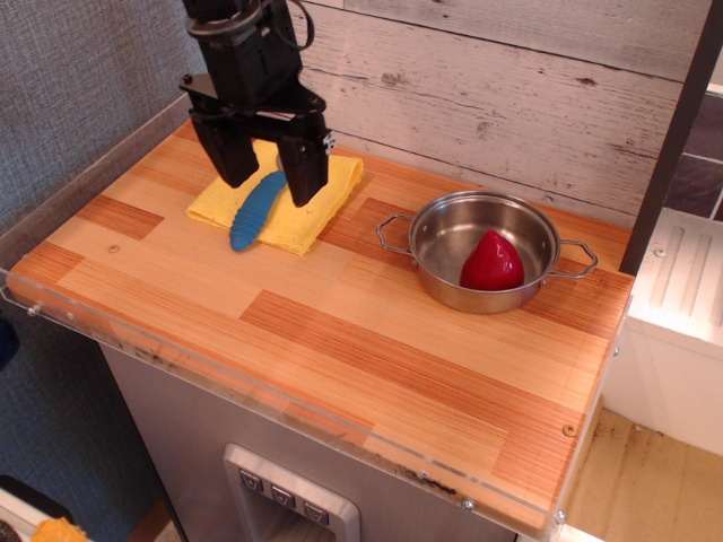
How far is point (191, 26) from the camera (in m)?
0.343
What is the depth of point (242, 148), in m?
0.427
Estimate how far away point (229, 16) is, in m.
0.337
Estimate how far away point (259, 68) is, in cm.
36.1
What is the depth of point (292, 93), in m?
0.370
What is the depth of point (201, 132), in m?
0.405
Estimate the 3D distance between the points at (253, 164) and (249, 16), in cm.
11.6
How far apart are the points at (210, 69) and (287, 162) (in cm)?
6.3
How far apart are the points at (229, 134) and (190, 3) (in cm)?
9.3
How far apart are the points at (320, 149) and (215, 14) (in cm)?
8.5
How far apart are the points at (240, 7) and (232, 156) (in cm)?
10.6
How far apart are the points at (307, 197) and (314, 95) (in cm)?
6.0
